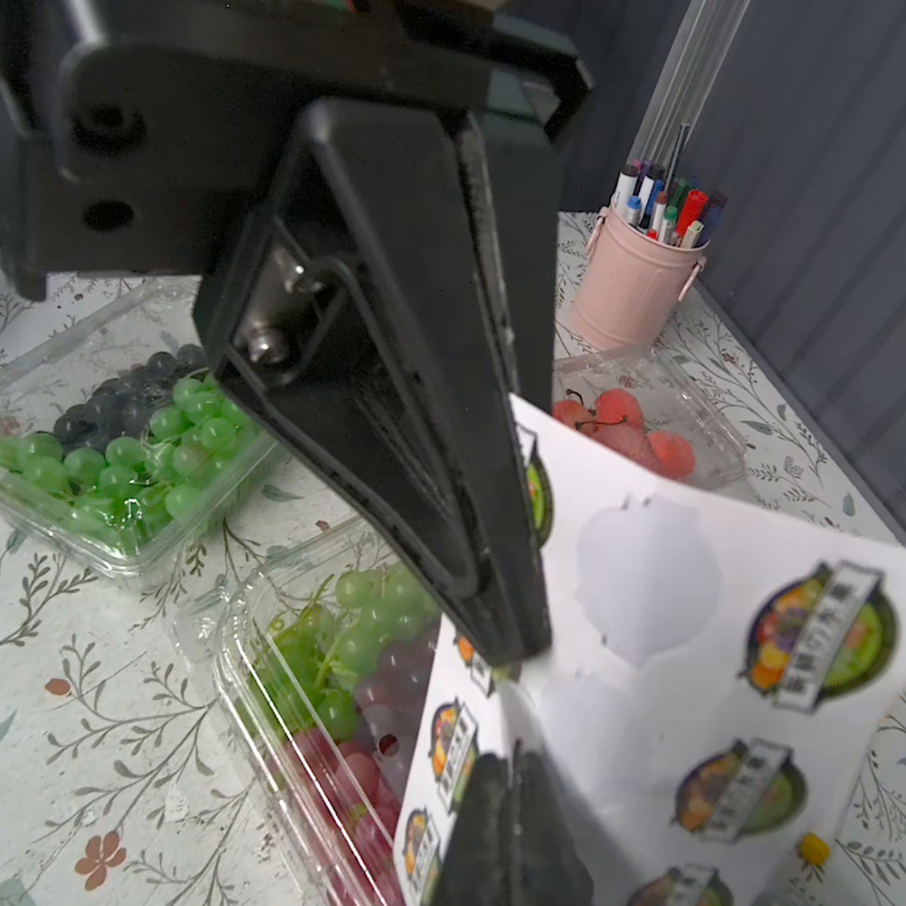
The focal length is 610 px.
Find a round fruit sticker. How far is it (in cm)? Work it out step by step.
Pixel: (824, 631)
Edges: (746, 680), (885, 598)
Size in the image = √((885 - 746)² + (680 - 598)²) = 161 px
Real size ≈ 2.0 cm
Distance = focal length · real size / size in the image = 610 · 2.0 / 161 = 7.6 cm
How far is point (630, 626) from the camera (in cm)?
8.4
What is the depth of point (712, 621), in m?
0.081
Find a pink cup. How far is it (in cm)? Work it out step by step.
Pixel: (643, 273)
Edges: (585, 271), (672, 307)
Size in the image = √((672 - 585)² + (307 - 271)²) = 94 px
Real size ≈ 8.5 cm
Distance = focal length · real size / size in the image = 610 · 8.5 / 94 = 55.2 cm
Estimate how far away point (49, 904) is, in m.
0.244
